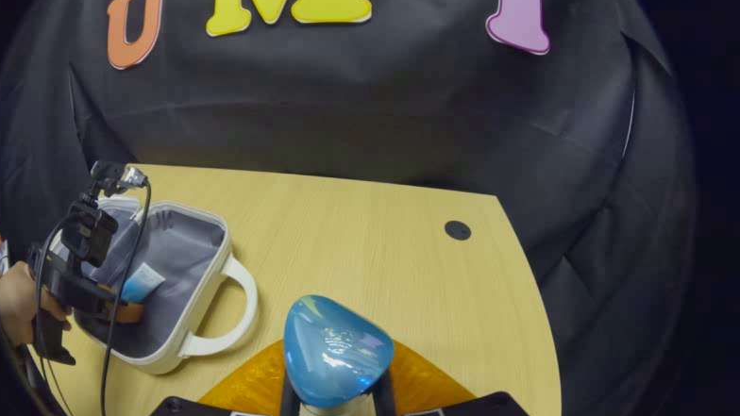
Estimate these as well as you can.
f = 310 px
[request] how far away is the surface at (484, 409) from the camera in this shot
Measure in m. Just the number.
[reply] 0.069
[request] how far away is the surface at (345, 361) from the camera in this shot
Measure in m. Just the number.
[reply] 0.096
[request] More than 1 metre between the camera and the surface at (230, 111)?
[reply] no
